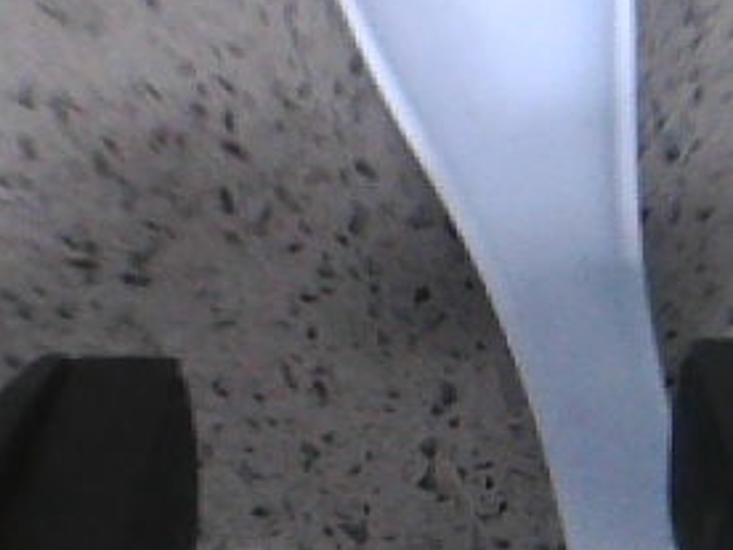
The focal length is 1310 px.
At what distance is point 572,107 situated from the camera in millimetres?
156

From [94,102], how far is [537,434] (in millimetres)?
73

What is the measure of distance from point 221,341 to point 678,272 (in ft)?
0.198

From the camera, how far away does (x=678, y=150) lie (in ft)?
0.562

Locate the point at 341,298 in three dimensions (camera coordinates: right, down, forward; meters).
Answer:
(-0.003, 0.003, 0.174)

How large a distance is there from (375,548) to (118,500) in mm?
87

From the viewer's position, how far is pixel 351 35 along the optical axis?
172 mm

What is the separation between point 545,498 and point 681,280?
33mm

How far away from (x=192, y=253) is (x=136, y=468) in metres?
0.082

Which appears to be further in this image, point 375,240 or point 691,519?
point 375,240

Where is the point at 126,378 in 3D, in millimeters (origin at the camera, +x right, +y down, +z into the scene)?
(-18, 8, 104)

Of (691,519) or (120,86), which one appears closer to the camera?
(691,519)

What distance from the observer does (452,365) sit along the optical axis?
173mm

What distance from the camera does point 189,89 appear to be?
17.4 centimetres

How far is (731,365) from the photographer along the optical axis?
103 millimetres

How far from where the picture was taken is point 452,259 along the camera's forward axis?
0.564ft

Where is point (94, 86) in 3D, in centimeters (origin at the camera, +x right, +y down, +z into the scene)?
(-3.6, -2.5, 17.5)

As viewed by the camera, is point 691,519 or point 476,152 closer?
point 691,519

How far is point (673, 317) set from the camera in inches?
6.77

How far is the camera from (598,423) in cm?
15.7

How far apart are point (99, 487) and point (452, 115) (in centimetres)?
7.8
